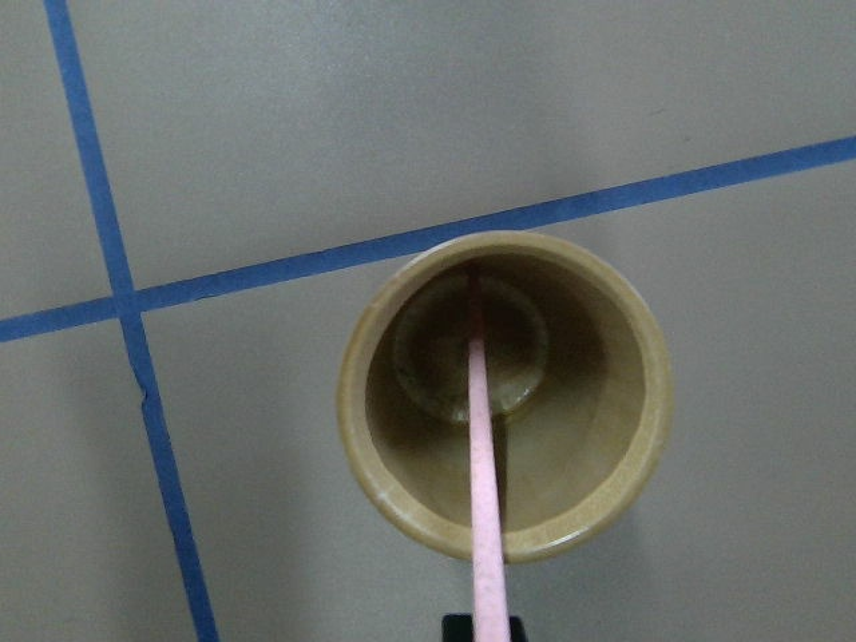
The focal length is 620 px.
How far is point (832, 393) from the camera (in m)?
0.282
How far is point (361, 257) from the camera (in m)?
0.280
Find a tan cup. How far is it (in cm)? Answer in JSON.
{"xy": [593, 317], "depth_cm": 19.0}
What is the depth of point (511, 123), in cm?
27.6
